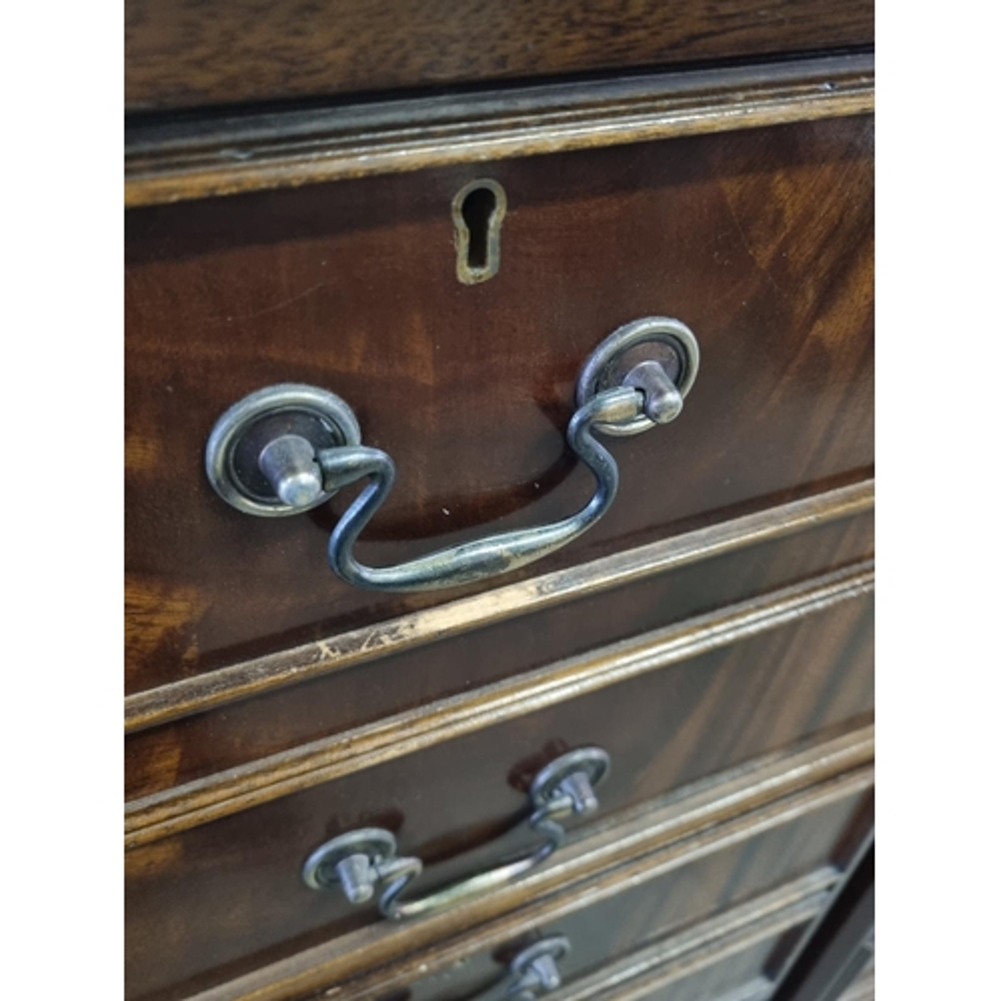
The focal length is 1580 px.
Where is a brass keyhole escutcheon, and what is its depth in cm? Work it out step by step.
Position in the image: (479, 231)
Edge pixels: (473, 283), (483, 181)
Size in the image = √((483 - 473)² + (283 - 181)²) = 102 px
True size ≈ 2.2 cm
Depth = focal length · true size / size in the image = 1580 · 2.2 / 102 = 34.1 cm
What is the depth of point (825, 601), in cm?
47.3
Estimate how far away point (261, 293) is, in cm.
32.1
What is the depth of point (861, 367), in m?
0.410
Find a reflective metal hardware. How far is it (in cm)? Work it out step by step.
Position in the image: (331, 457)
Edge pixels: (223, 497), (679, 409)
Size in the image = √((679 - 223)² + (497 - 409)²) = 464 px
True size ≈ 10.2 cm
Depth = focal length · true size / size in the image = 1580 · 10.2 / 464 = 34.7 cm
